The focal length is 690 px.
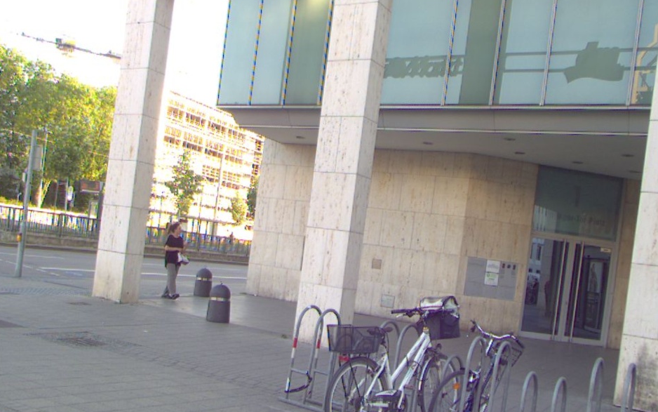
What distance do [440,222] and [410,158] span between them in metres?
1.78

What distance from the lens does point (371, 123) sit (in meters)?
11.7

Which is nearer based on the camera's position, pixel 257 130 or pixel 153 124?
pixel 153 124

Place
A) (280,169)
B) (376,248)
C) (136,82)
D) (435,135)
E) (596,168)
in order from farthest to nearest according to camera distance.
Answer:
1. (280,169)
2. (376,248)
3. (596,168)
4. (435,135)
5. (136,82)

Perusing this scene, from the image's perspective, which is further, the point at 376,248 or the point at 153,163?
the point at 376,248

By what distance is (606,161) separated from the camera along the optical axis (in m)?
15.7

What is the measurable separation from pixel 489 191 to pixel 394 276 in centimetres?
308

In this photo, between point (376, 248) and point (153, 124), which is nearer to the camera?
point (153, 124)

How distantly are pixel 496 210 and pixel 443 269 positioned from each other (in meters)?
1.88

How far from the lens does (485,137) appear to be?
14777 millimetres

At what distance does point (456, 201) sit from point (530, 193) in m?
1.86

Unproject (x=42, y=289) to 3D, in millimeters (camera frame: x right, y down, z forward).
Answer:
(-6177, 1728, 14682)

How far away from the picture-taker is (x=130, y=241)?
45.9 ft

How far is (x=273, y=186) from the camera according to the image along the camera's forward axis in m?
19.4

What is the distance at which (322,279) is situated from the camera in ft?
37.8

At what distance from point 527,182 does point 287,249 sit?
21.3ft

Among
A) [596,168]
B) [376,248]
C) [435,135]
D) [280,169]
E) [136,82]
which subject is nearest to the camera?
[136,82]

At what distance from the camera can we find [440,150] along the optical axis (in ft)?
55.8

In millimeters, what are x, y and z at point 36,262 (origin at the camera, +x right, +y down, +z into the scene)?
(-9651, 1792, 22552)

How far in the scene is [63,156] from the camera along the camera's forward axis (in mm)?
39230

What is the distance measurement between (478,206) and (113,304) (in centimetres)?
880

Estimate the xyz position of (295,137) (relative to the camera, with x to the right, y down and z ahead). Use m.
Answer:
(-0.86, -1.67, 17.90)

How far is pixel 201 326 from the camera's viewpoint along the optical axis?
1222 cm
